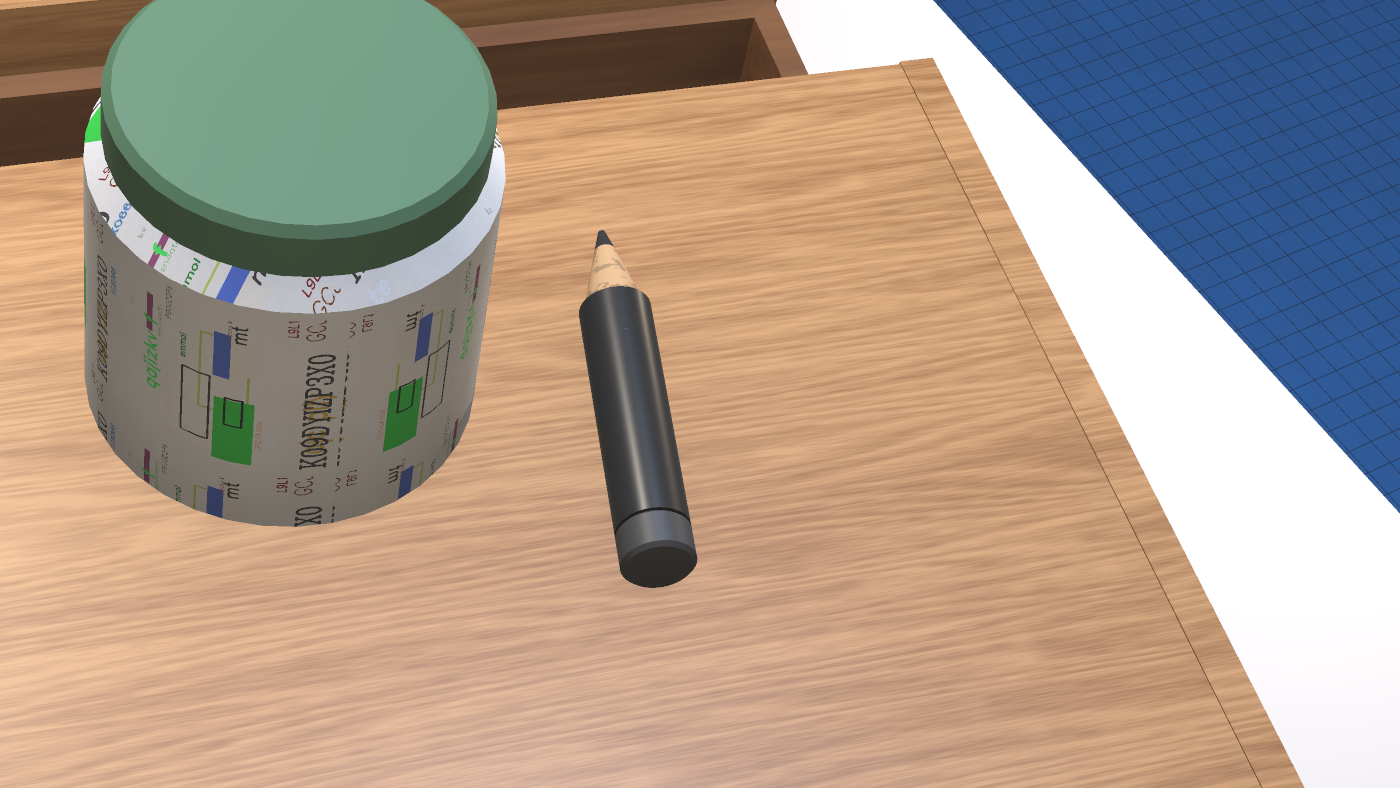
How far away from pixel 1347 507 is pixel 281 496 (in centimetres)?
76.0

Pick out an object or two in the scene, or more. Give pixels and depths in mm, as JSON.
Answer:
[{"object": "jar", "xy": [288, 251], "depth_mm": 583}]

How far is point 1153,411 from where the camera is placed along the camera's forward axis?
1317 mm

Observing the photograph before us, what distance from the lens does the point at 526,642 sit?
64.2cm

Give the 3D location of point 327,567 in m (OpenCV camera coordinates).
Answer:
(-0.082, 0.038, 0.647)

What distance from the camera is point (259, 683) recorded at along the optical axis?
62.5 centimetres

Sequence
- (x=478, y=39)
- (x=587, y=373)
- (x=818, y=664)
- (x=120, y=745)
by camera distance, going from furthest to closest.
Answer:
1. (x=478, y=39)
2. (x=587, y=373)
3. (x=818, y=664)
4. (x=120, y=745)

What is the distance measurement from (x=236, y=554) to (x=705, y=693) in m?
0.107

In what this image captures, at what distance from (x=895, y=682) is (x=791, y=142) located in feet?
0.548

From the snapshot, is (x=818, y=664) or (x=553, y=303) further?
(x=553, y=303)

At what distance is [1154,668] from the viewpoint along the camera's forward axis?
2.178 feet

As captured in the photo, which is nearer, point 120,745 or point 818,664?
point 120,745

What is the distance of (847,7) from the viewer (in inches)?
57.51

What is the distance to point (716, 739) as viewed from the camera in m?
0.633

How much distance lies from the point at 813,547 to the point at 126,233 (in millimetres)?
174

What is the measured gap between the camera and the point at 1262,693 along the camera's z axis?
4.014 ft

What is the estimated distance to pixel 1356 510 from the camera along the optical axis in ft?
4.256

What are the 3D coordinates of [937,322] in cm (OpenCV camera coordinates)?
(5.8, -1.8, 72.3)
